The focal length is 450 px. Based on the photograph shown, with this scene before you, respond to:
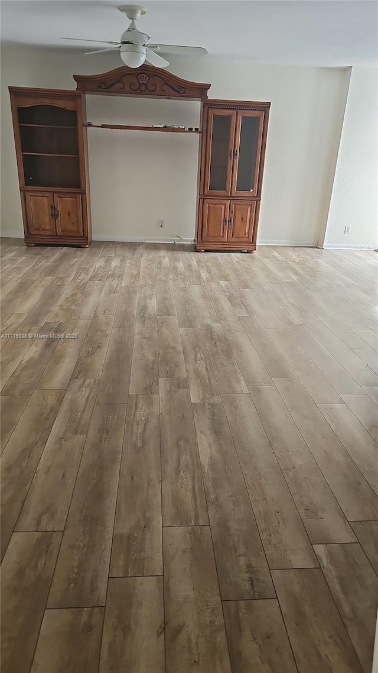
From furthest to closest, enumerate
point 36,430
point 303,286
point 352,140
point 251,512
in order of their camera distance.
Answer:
point 352,140 > point 303,286 > point 36,430 > point 251,512

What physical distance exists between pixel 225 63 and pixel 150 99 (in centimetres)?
112

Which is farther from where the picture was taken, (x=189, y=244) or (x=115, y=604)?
(x=189, y=244)

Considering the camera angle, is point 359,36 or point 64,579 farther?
point 359,36

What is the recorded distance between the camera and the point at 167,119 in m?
6.14

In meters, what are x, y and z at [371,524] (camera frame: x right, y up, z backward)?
(0.70, -0.72, -1.73)

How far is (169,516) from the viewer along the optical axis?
5.66 ft

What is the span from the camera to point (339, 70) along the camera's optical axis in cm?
621

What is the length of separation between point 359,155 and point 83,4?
4296 millimetres

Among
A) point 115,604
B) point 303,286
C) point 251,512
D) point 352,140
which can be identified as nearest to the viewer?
point 115,604

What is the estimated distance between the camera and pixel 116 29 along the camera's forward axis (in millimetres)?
4641

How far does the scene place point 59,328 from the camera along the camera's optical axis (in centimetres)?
346

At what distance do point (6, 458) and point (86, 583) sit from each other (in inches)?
31.0

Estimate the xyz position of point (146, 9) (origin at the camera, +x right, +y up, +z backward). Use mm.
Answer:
(-364, 2821, -3873)

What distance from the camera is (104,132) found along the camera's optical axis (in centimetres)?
614

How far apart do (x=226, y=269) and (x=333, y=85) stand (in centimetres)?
323

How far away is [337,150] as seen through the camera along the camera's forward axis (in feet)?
21.3

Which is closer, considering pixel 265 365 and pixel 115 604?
pixel 115 604

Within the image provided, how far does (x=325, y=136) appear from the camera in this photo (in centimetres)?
648

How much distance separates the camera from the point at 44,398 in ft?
8.18

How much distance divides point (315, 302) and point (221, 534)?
3145 millimetres

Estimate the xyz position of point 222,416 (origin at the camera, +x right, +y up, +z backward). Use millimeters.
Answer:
(180, -428, -2418)

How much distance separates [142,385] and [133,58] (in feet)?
10.7
